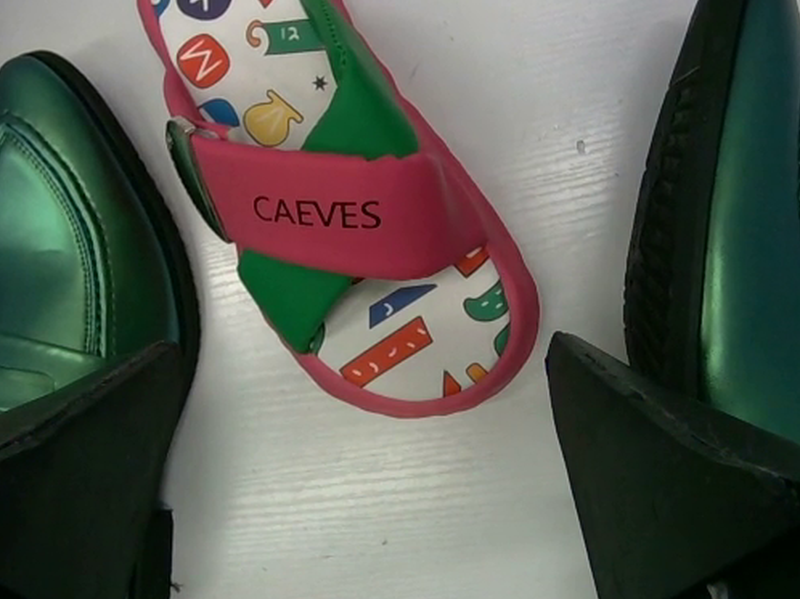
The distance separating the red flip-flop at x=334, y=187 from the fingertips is 7.3 cm.
